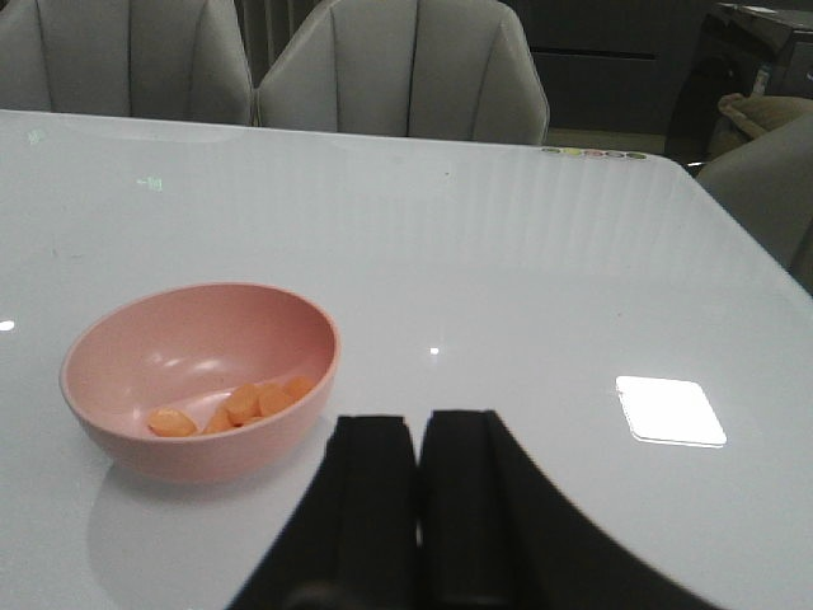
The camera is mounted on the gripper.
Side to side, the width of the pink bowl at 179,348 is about 12 centimetres.
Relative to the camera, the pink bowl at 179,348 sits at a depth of 37 centimetres.
